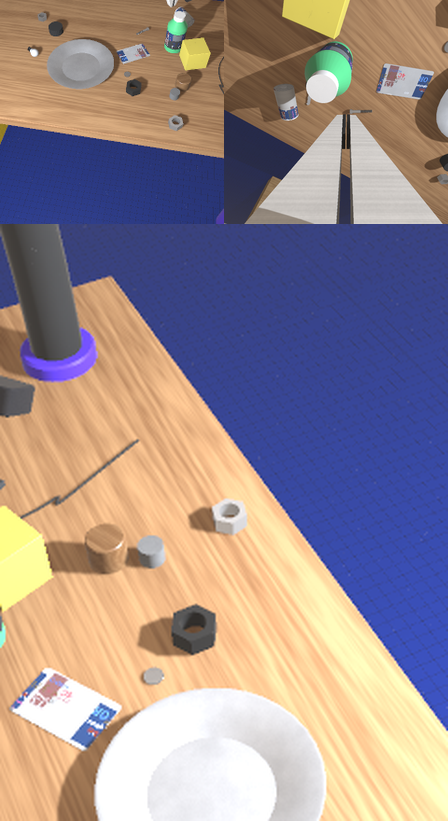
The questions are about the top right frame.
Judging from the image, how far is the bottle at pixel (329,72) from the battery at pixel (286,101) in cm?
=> 14.3cm
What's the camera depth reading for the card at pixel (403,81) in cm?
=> 23.9cm
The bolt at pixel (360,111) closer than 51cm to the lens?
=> Yes
